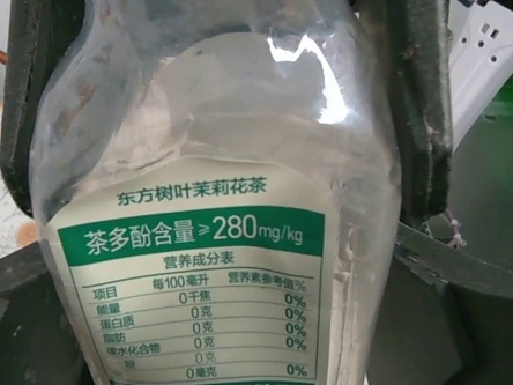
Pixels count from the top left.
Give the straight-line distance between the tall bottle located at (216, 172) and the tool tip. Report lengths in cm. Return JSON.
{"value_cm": 9.0}
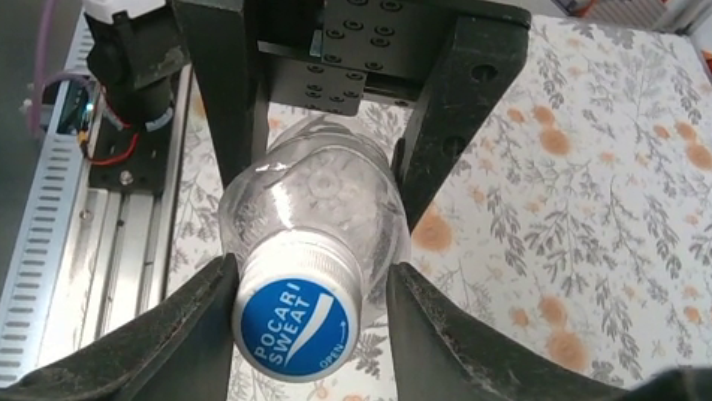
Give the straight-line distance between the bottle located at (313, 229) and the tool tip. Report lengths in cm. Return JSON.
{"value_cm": 1.1}
